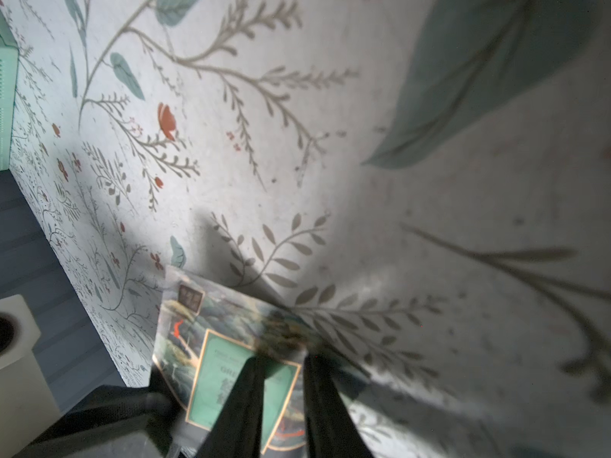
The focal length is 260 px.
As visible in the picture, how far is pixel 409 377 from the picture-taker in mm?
74

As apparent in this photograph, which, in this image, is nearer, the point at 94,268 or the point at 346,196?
the point at 346,196

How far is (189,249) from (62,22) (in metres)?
0.112

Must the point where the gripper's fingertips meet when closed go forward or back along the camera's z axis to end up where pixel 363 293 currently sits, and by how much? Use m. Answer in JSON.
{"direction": "back", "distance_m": 0.024}

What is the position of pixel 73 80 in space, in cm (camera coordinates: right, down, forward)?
(-11.9, -7.1, 12.1)

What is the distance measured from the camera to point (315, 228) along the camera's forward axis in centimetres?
7.2

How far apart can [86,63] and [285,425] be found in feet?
0.571

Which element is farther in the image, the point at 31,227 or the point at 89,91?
the point at 31,227

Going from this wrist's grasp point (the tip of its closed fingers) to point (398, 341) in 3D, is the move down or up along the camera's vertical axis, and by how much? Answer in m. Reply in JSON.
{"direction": "up", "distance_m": 0.021}

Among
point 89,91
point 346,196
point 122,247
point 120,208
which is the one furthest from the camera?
point 122,247

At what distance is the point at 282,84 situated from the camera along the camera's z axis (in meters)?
0.061

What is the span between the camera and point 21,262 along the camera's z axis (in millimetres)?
380

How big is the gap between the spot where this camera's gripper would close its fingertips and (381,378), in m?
0.034

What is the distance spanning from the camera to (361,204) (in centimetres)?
6.2

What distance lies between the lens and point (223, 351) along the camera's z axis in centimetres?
10.9

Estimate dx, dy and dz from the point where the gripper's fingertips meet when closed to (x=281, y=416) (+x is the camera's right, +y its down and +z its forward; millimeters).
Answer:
(-4, 25, 13)

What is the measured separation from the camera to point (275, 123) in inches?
2.59

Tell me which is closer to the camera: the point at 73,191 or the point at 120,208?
the point at 120,208

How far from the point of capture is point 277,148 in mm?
69

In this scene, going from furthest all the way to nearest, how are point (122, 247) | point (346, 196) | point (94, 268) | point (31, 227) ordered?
point (31, 227) → point (94, 268) → point (122, 247) → point (346, 196)

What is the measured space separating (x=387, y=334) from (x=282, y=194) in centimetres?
4.6

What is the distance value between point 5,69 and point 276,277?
0.242 m

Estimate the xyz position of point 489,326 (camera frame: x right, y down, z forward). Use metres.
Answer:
(0.038, 0.019, 0.057)

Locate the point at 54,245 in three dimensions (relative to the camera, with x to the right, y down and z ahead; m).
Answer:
(-0.380, 0.023, 0.360)

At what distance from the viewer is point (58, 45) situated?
0.117 m

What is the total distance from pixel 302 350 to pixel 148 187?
0.325 feet

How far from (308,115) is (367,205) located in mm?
24
